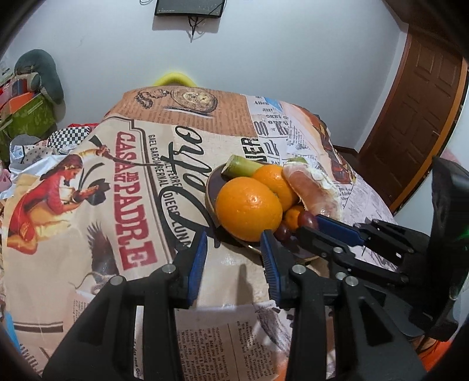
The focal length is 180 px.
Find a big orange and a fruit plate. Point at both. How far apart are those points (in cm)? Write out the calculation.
Big orange: pixel (248, 208), depth ~ 15.1 cm
Fruit plate: pixel (217, 180), depth ~ 23.8 cm
Difference in the image plane ~ 4.4 cm
Depth difference = 23.8 - 15.1 = 8.7 cm
Straight-line distance = sqrt(difference in the image plane**2 + depth difference**2) = sqrt(4.4**2 + 8.7**2) = 9.7 cm
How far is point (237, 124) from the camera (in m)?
0.419
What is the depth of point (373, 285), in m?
0.078
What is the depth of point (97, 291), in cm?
11.4
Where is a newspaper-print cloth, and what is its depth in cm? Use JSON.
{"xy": [122, 202], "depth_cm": 18.8}
